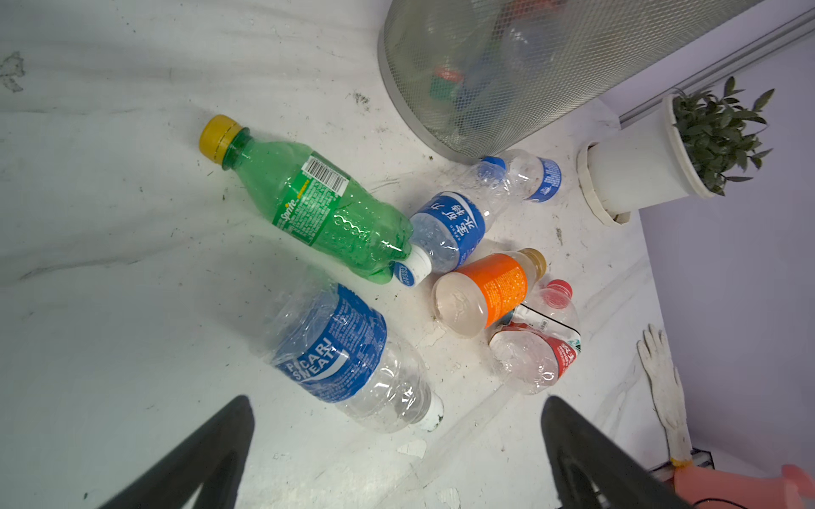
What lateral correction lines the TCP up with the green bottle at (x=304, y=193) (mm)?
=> Left by 62 millimeters.
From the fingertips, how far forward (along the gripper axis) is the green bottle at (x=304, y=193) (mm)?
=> 128 millimeters.
